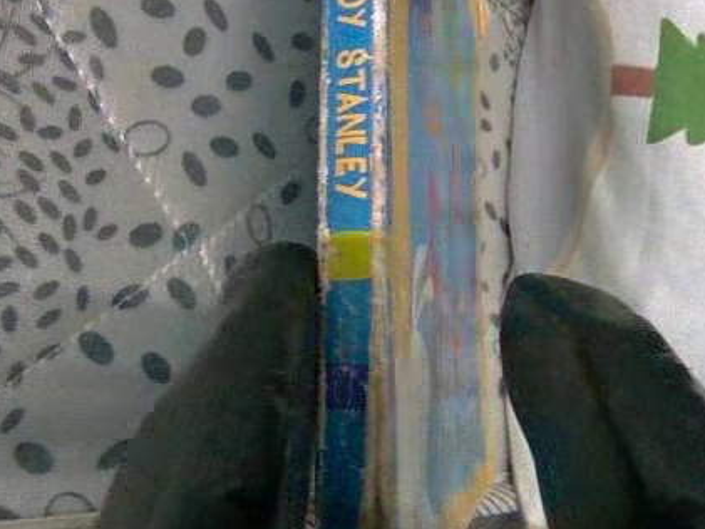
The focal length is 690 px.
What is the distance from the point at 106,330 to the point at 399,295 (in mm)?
65

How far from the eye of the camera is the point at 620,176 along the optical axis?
256 millimetres

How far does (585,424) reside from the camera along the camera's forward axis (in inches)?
2.79

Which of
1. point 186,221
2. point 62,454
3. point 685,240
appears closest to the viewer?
point 62,454

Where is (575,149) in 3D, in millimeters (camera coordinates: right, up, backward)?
(92, 47, -275)

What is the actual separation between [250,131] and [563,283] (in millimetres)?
91

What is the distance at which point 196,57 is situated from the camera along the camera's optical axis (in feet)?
0.490

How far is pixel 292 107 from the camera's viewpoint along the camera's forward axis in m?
0.168

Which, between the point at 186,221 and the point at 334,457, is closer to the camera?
the point at 334,457

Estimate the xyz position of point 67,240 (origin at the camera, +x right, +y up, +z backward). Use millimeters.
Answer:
(-53, 5, -128)

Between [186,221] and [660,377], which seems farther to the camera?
[186,221]

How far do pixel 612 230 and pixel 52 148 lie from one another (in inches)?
7.94

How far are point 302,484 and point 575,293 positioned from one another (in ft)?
0.138

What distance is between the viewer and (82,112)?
0.131m

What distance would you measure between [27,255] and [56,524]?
1.91 inches

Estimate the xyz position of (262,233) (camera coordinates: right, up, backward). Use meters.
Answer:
(-0.021, 0.007, -0.159)

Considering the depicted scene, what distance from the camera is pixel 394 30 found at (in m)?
0.105

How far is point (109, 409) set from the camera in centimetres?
13.1

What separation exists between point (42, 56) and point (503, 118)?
0.580 ft

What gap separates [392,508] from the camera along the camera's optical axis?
0.286ft

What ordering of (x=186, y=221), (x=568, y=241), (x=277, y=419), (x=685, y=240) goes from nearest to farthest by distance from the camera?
(x=277, y=419) → (x=186, y=221) → (x=685, y=240) → (x=568, y=241)

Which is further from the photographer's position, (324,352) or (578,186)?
(578,186)

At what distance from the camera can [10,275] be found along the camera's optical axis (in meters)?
0.120
